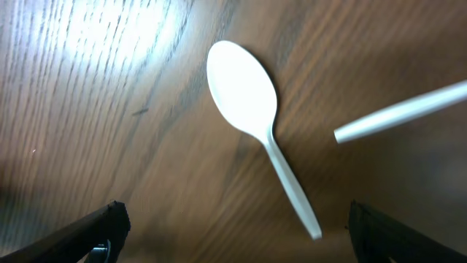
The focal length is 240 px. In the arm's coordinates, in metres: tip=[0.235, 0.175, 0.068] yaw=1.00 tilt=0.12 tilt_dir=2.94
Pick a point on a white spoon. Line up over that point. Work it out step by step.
White spoon: at (241, 84)
Where the gripper would land: (239, 140)
Error right in the picture ≈ 0.001 m
Error up in the picture ≈ 0.041 m
Picture right, in the arm's axes = (cos(yaw), sin(yaw)) = (cos(1.00), sin(1.00)) = (0.540, 0.841)
Picture up, in the arm's axes = (-sin(yaw), cos(yaw)) = (-0.841, 0.540)
Move = error right · picture right + error up · picture up = 0.001 · (0.540, 0.841) + 0.041 · (-0.841, 0.540) = (-0.034, 0.023) m
Goal = tip + move = (0.235, 0.175) + (-0.034, 0.023) = (0.201, 0.198) m
Distance to move = √((-0.034)² + 0.023²) = 0.041 m
Lined up before moving (within 0.02 m)? 0.041 ≥ 0.02, so no
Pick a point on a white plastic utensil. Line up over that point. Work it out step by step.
White plastic utensil: at (433, 101)
Where the gripper would land: (239, 140)
Error right in the picture ≈ 0.126 m
Error up in the picture ≈ 0.032 m
Picture right, in the arm's axes = (cos(yaw), sin(yaw)) = (cos(1.00), sin(1.00)) = (0.540, 0.841)
Picture up, in the arm's axes = (-sin(yaw), cos(yaw)) = (-0.841, 0.540)
Move = error right · picture right + error up · picture up = 0.126 · (0.540, 0.841) + 0.032 · (-0.841, 0.540) = (0.041, 0.123) m
Goal = tip + move = (0.235, 0.175) + (0.041, 0.123) = (0.276, 0.298) m
Distance to move = √(0.041² + 0.123²) = 0.130 m
Lined up before moving (within 0.02 m)? 0.130 ≥ 0.02, so no
